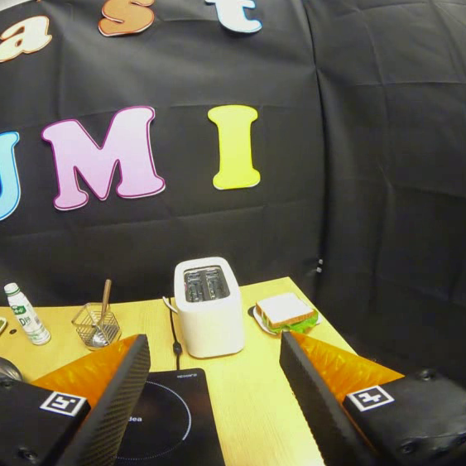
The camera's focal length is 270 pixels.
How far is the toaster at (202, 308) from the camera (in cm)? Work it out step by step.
Real size ≈ 12.0 cm
Endpoints: (177, 312), (242, 302)
Size in the image = sqrt((242 - 177)^2 + (312 - 302)^2) = 66 px
Depth = focal length * real size / size in the image = 270 * 12.0 / 66 = 49.1 cm
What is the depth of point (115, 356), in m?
0.110
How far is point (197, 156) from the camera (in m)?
0.856
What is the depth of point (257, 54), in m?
0.836
